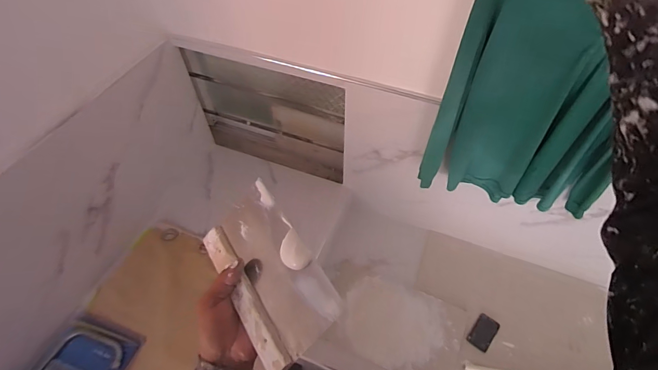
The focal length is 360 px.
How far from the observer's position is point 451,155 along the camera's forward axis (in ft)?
3.33

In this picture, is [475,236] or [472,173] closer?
[472,173]

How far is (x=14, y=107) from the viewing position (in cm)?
84.0

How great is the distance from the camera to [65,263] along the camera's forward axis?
3.463ft

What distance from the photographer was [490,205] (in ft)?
4.19

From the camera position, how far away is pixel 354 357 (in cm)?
122.0

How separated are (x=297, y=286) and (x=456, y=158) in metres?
0.77

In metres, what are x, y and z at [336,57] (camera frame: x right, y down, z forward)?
(0.026, -0.412, 1.187)

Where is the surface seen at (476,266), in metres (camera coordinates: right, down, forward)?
(0.548, 0.302, 1.303)

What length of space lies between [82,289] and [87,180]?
1.168ft

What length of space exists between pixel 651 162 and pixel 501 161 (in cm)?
79.2

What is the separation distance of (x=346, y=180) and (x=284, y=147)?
35.3 cm

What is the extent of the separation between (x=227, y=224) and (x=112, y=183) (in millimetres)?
875

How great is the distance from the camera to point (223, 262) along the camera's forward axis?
456mm

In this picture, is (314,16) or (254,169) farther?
(254,169)

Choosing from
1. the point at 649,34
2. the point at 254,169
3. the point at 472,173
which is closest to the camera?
the point at 649,34

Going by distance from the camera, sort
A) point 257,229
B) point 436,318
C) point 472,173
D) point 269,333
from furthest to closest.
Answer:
point 436,318, point 472,173, point 257,229, point 269,333

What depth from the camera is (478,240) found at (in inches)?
51.45

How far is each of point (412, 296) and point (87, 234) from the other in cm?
103.0

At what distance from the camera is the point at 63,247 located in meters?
1.05

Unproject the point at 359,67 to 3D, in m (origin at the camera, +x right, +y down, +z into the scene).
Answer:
(0.099, -0.367, 1.136)

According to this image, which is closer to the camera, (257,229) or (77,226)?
(257,229)

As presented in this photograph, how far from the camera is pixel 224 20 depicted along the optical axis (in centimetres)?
120.9
